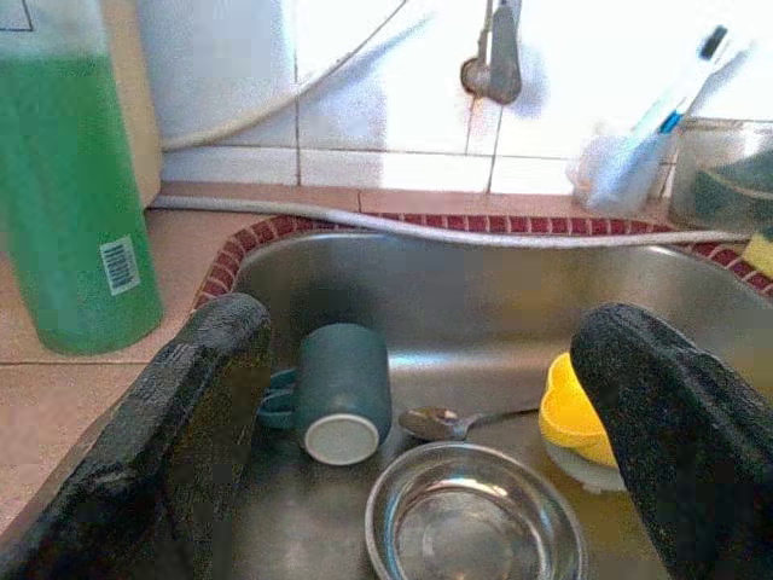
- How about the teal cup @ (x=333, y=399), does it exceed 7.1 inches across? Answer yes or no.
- no
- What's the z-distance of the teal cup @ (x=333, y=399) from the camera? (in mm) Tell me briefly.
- The distance between the lens and the teal cup @ (x=333, y=399) is 354 millimeters.
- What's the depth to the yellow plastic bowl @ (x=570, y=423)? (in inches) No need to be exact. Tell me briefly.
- The yellow plastic bowl @ (x=570, y=423) is at a depth of 14 inches.
